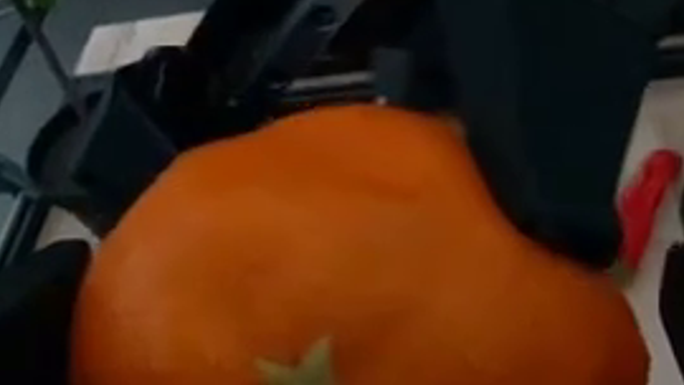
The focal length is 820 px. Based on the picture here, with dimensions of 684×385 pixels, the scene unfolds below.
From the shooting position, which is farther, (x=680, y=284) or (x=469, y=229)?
(x=680, y=284)

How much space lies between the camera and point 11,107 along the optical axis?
2.37 m

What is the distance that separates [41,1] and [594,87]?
519mm

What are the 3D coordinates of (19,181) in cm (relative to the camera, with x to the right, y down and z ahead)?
(-29.8, -1.1, 74.8)

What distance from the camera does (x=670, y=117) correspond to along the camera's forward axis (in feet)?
2.18

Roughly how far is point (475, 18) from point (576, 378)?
0.126 ft

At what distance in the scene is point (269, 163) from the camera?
77 mm

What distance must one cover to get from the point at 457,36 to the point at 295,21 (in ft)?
0.27

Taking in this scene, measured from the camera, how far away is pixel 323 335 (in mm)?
68

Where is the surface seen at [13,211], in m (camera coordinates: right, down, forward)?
(-0.298, 0.017, 0.737)

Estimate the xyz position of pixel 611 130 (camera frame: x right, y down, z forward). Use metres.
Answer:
(0.028, -0.006, 0.085)

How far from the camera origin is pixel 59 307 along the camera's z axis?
9.1 centimetres

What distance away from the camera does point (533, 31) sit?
0.278ft

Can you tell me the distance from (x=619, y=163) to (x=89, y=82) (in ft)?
2.67

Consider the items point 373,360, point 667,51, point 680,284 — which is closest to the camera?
point 373,360

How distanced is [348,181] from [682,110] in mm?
654

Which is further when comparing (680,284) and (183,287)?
(680,284)

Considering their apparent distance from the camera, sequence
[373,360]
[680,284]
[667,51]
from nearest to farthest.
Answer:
[373,360] < [680,284] < [667,51]

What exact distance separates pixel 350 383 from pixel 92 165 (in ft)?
0.48

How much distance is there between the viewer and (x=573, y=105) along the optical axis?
0.08 metres

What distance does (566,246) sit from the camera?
75mm

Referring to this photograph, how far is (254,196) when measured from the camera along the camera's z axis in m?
0.07
